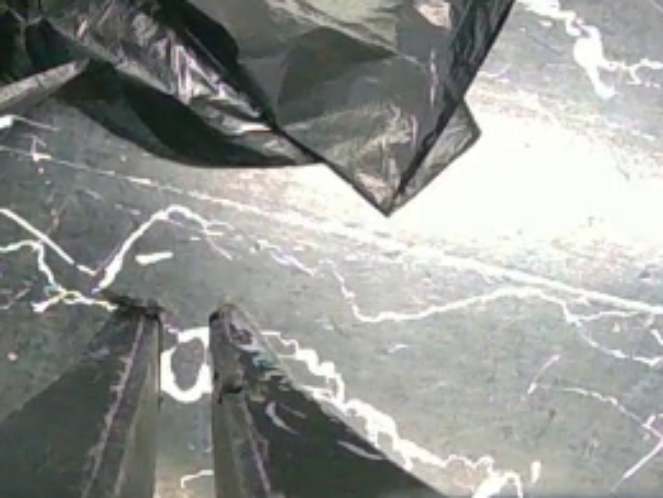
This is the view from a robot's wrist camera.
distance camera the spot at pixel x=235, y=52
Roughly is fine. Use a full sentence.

From the viewpoint of this photo, the spot at pixel x=235, y=52 is 284 mm away.

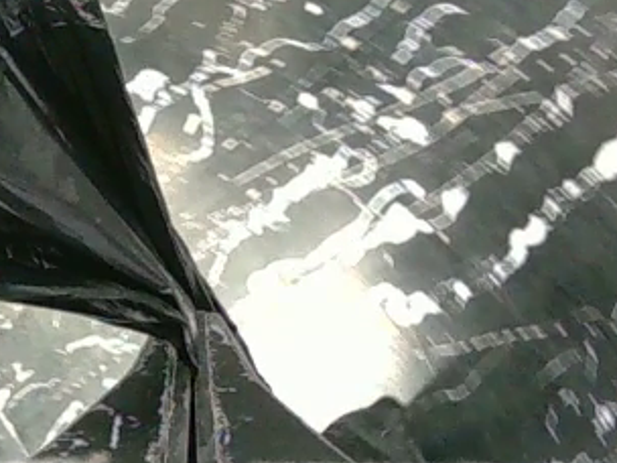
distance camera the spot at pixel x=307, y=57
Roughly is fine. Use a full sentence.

From the viewpoint of this photo, the spot at pixel x=307, y=57 is 425 mm away.

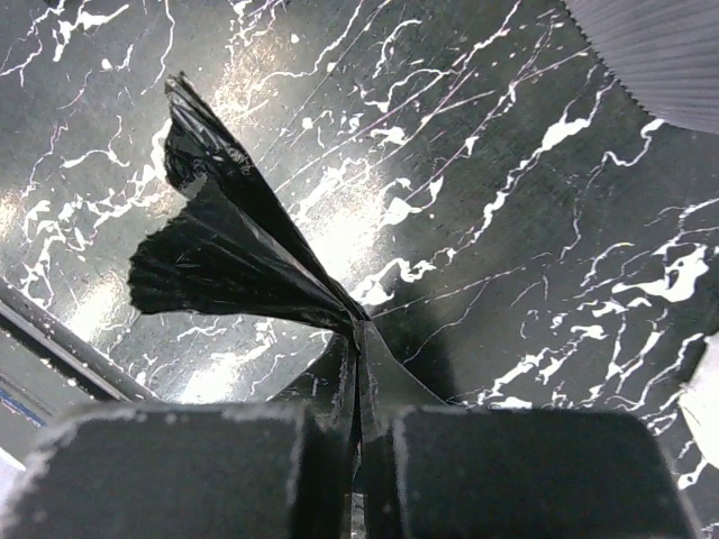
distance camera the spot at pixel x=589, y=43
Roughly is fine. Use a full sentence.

From the viewpoint of this photo, the spot at pixel x=589, y=43 is 245 mm away.

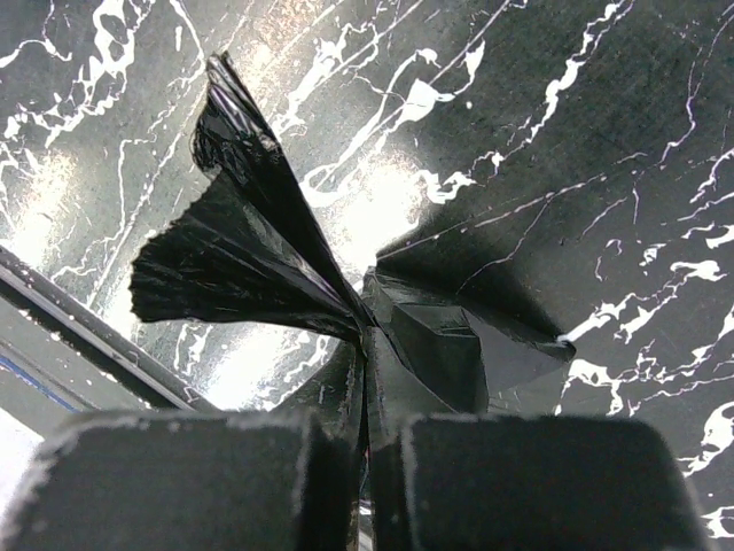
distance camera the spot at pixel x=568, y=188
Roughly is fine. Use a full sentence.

From the viewpoint of this photo, the spot at pixel x=568, y=188 is 213 mm away.

